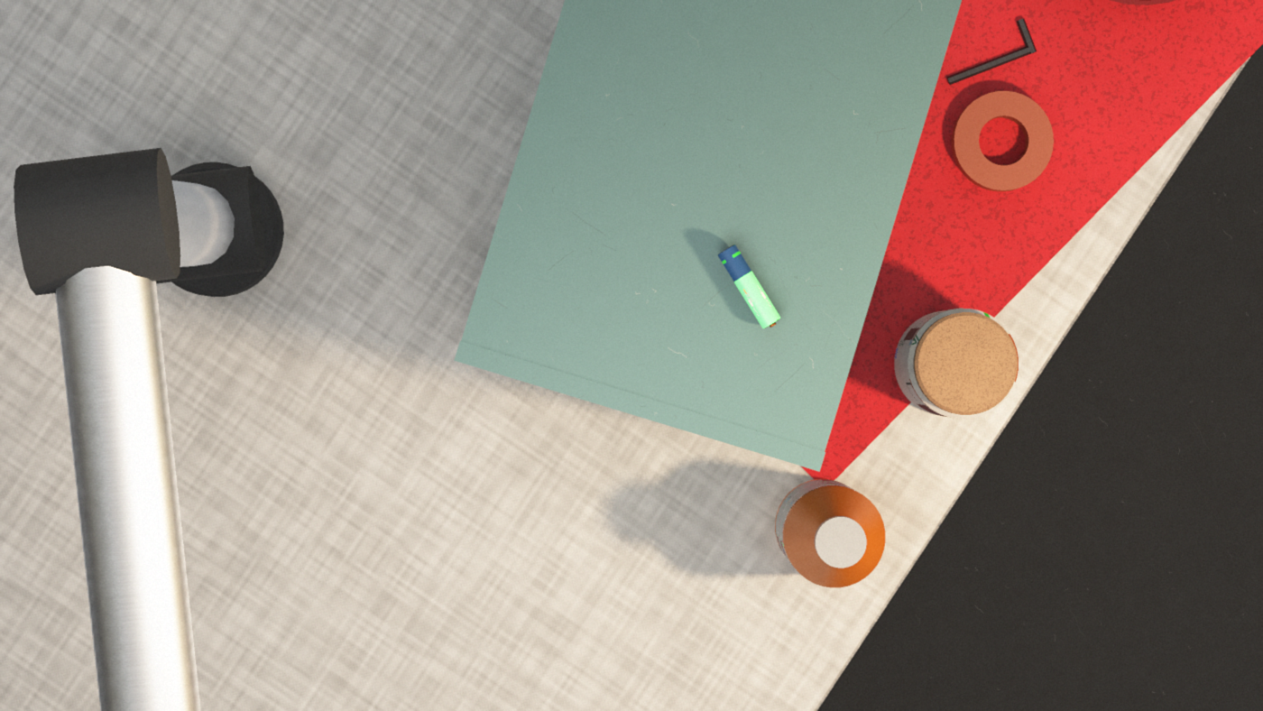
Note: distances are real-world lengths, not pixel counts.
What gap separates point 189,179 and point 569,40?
1.444 ft

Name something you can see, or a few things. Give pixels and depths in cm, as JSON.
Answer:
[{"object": "hex key", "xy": [1000, 59], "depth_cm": 218.2}]

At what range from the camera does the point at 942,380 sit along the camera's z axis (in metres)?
2.053

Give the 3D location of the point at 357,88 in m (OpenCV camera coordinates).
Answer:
(-0.177, -0.172, 2.189)

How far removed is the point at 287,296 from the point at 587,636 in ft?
0.960

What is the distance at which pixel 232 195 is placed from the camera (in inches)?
81.37

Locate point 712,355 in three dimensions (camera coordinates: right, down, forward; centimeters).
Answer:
(4.1, 0.0, 171.3)

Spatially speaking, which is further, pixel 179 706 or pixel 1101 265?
pixel 1101 265

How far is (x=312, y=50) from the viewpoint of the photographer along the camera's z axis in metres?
2.189

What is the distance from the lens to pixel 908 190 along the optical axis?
7.175 feet

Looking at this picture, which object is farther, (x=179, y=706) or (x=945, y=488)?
(x=945, y=488)

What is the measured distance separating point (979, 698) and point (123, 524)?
152.1 centimetres

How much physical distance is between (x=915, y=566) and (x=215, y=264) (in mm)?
1145

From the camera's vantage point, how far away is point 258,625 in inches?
86.14

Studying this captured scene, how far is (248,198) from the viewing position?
206.5 centimetres

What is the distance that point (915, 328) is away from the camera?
2.114m

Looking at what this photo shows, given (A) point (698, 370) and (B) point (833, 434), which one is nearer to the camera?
(A) point (698, 370)

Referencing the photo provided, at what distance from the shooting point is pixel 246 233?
6.774 feet
